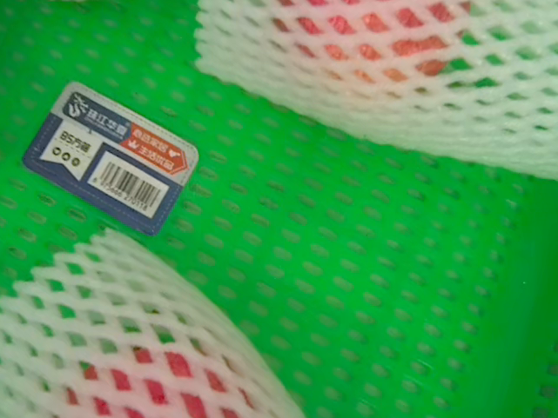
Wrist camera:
The camera sees the label at a depth of 8.1 inches.
Taking its longest dimension, the label measures about 2.1 inches.
The real width of the label is roughly 1.4 inches.
